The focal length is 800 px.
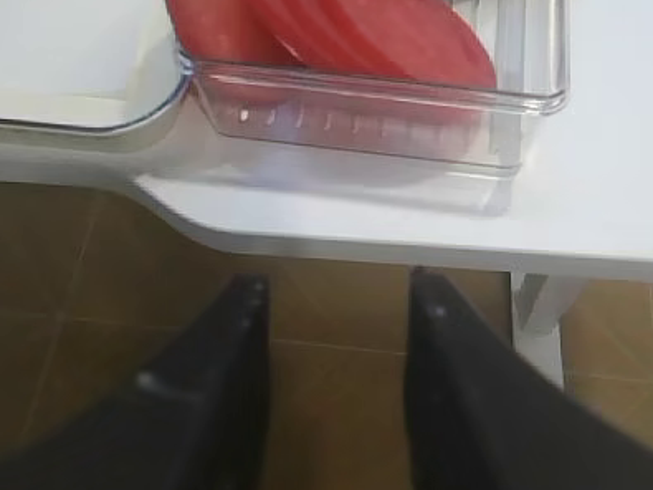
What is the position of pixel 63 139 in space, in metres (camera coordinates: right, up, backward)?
(-0.095, 0.038, -0.291)

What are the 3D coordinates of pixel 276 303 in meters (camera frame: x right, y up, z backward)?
(-0.069, -0.081, -1.140)

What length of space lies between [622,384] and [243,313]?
1.07 m

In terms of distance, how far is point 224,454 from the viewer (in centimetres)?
8.5

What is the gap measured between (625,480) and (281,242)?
0.24 metres

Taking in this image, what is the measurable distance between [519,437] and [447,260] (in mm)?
228

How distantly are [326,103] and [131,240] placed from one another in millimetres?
955

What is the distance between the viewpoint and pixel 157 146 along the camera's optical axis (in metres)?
0.31

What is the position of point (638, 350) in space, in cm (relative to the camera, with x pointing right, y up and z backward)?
(42.0, -14.0, -110.1)

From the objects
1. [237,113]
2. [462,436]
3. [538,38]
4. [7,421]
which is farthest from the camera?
[7,421]

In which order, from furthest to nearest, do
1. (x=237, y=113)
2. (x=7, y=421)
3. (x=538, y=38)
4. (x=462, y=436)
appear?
(x=7, y=421), (x=538, y=38), (x=237, y=113), (x=462, y=436)

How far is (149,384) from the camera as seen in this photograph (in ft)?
0.28

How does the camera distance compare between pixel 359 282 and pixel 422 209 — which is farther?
pixel 359 282

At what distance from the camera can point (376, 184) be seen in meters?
0.30

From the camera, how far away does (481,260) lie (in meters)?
0.30

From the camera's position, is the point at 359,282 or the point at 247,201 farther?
the point at 359,282

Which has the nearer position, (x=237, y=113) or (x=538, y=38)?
(x=237, y=113)

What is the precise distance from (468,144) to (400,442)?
80.8cm

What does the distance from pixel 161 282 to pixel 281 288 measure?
0.17 m

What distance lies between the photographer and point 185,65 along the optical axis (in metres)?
0.27

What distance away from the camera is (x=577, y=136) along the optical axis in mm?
313

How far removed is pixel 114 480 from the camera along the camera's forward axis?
0.07 meters

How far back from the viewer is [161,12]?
0.34 meters
